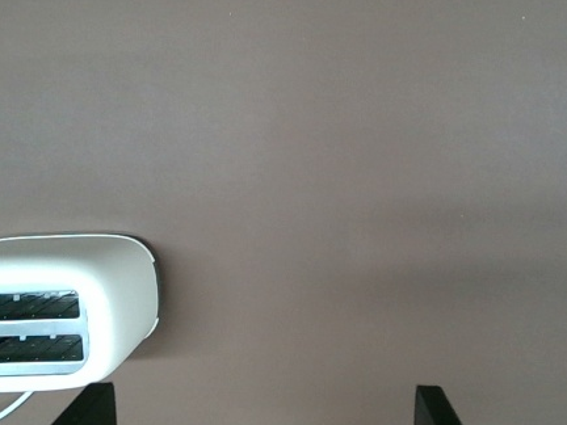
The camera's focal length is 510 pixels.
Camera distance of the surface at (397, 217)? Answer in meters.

0.615 meters.

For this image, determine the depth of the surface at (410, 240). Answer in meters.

0.618 meters.

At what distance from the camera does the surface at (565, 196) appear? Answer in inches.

24.0 inches.

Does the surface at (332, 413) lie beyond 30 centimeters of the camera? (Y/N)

Y.

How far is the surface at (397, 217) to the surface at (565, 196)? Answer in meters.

0.207 meters.

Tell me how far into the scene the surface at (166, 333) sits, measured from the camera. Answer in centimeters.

63.3 centimeters.

